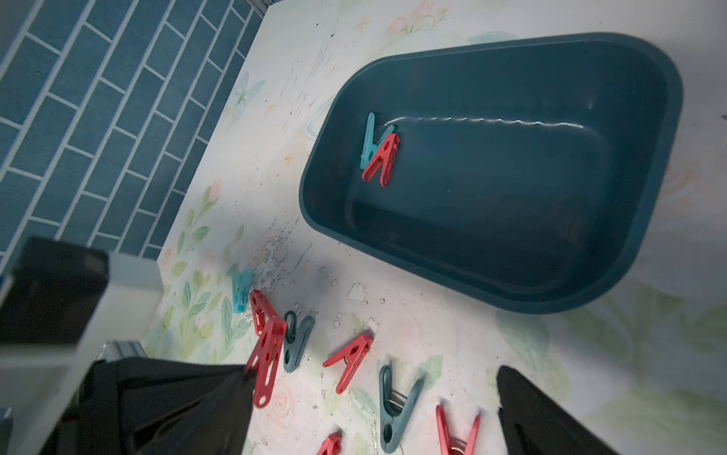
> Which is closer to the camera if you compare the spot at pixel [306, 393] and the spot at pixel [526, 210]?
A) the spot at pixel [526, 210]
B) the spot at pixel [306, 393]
A)
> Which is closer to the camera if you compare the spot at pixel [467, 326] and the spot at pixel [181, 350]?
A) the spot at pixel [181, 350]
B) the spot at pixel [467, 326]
B)
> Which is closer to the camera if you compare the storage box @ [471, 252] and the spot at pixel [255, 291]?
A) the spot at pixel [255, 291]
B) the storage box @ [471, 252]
B)
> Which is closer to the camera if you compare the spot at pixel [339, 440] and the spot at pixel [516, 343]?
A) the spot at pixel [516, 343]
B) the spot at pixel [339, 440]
A)
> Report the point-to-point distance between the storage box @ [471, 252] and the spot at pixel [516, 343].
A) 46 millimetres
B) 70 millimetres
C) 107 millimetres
B)
